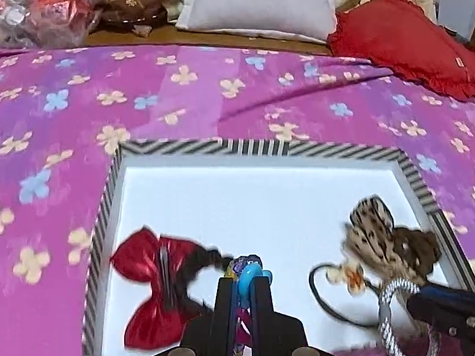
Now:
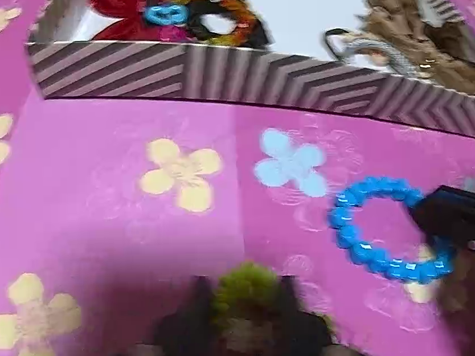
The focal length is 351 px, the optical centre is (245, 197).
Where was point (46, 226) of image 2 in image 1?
out of view
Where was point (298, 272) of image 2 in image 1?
out of view
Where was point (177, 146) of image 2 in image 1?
out of view
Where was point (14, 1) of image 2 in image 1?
[39, 240]
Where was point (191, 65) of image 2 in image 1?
out of view
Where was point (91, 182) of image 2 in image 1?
out of view
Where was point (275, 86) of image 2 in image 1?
out of view
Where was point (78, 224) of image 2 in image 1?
out of view
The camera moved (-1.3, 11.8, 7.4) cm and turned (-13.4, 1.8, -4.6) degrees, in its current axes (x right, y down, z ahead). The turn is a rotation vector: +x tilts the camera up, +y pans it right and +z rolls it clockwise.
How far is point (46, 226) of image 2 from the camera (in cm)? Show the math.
In image 1: out of view, so can't triangulate
Estimated depth ≈ 12.9 cm
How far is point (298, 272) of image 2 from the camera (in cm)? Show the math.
In image 1: out of view, so can't triangulate
Estimated depth ≈ 14.0 cm
